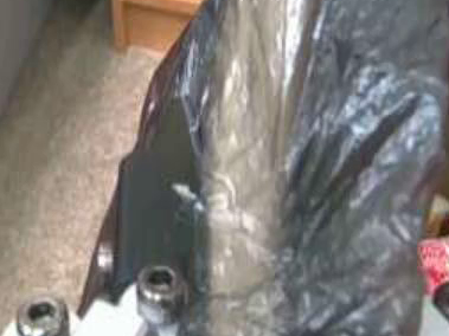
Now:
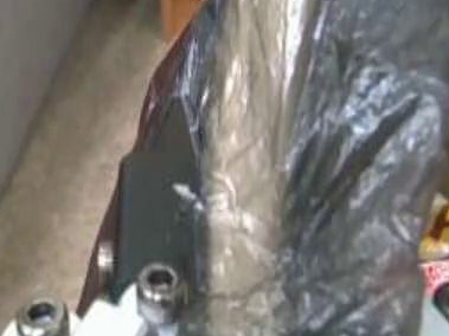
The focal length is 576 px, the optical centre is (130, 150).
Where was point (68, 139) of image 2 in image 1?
[24, 153]
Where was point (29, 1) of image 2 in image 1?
out of view
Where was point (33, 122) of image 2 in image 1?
out of view
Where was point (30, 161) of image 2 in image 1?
out of view
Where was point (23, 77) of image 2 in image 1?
out of view
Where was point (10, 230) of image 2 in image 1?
out of view
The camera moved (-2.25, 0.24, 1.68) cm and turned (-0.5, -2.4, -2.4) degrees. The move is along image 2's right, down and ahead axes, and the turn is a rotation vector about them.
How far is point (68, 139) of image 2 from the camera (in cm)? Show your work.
In image 1: (24, 153)
Lens distortion: small
Without the rotation = (24, 153) rotated by (0.5, 2.4, 2.4) degrees = (49, 144)
Parallax in x = 49 − 68 = -19 px
Pixels from centre = 49 − 130 = -81 px
Depth = (focal length × move right − pixels from centre × move ahead) ÷ parallax = (576 × (-2.25) − (-81) × 1.68) ÷ (-19) = (-1296 − (-136.08)) ÷ (-19) = -1159.92 ÷ (-19) = 61.0 cm
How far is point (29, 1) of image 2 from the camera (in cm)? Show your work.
In image 1: out of view, so can't triangulate
Depth ≈ 53.8 cm
